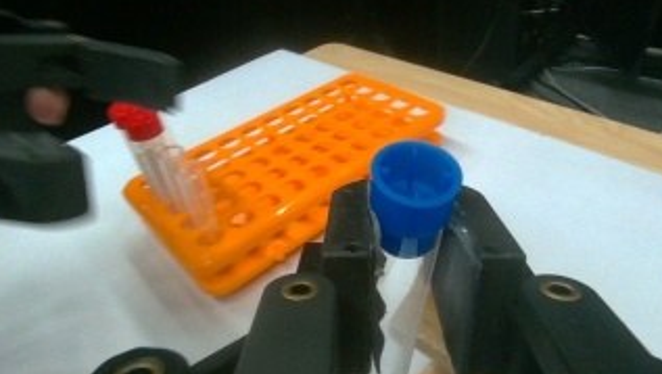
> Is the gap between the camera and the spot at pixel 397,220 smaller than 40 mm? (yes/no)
No
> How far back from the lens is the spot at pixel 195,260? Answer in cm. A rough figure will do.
Depth: 28 cm.
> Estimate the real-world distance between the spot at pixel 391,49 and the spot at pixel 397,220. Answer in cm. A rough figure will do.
The distance is about 167 cm.
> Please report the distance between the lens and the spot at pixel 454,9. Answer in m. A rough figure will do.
About 1.48 m from the camera.
